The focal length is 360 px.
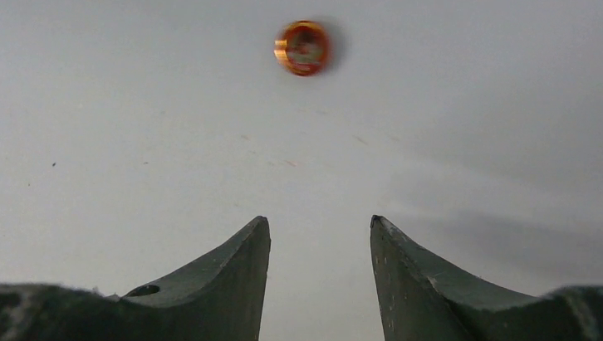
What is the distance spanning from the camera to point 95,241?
0.229m

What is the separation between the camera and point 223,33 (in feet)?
0.610

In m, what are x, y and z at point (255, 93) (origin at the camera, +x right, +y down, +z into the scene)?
(-0.024, -0.041, 0.192)

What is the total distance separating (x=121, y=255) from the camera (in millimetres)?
230

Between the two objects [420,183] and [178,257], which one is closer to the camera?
[420,183]

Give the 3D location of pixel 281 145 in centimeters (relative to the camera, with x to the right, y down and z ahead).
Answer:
(-1.0, -1.4, 19.8)

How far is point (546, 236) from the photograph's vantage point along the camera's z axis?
7.56 inches

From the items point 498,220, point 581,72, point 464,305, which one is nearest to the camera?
point 464,305

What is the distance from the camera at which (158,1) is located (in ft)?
0.609

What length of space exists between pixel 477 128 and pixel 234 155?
13.2 cm

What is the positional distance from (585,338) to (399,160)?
0.163m

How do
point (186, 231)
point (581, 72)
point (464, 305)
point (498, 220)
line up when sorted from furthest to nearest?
point (186, 231)
point (498, 220)
point (581, 72)
point (464, 305)

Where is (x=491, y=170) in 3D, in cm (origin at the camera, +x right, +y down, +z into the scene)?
(10.2, 0.0, 18.6)

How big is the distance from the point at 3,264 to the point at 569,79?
0.354 meters

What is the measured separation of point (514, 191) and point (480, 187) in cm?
1.8

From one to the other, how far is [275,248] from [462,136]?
0.405ft

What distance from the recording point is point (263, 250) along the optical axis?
13.1cm

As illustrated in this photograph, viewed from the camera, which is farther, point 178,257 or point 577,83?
point 178,257

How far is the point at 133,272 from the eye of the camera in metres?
0.232

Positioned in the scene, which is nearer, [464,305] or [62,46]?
[464,305]

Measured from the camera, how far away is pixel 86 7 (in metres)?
0.191

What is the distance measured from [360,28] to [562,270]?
7.01 inches

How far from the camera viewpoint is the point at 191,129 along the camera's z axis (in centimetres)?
20.1
